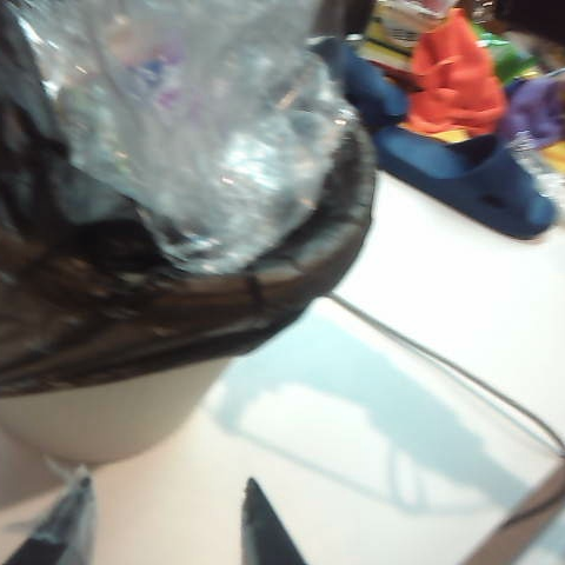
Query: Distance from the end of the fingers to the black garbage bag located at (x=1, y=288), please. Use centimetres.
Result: Approx. 12.0 cm.
